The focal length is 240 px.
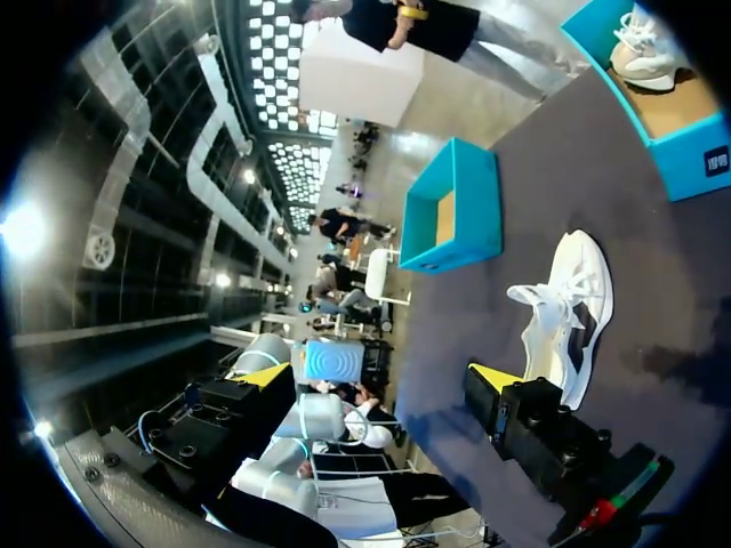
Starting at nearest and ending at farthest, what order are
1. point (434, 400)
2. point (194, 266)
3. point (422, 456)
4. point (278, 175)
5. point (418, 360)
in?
point (434, 400) < point (418, 360) < point (422, 456) < point (194, 266) < point (278, 175)

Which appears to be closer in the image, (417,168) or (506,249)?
(506,249)

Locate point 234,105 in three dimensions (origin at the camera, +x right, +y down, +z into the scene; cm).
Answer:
(-376.6, -449.5, 407.7)

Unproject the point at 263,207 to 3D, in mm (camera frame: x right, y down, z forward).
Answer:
(-3682, -2286, 6625)

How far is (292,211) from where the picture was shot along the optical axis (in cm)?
705.6

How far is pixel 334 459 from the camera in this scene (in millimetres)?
2461

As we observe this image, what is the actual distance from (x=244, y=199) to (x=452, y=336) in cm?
740.3

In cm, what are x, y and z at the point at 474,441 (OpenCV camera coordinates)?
(23.0, 39.6, 46.3)

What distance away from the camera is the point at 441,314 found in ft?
2.520

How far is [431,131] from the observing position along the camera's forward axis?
3099mm

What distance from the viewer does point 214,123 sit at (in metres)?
3.669

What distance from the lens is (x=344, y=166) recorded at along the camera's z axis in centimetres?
628.1

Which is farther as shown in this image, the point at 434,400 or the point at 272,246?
the point at 272,246

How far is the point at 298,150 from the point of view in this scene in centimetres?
597.0

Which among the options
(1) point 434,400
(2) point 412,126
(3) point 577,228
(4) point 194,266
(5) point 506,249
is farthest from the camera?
(4) point 194,266

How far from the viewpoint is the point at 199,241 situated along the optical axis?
14.777 feet

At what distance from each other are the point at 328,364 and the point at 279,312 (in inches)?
160.53

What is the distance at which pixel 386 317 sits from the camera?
3.734 meters

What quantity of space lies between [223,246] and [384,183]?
15.209ft

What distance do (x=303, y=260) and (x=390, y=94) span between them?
484.3 cm

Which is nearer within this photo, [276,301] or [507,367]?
[507,367]

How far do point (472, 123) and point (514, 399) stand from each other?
2.762 m

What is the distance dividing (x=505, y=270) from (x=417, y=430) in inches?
25.88
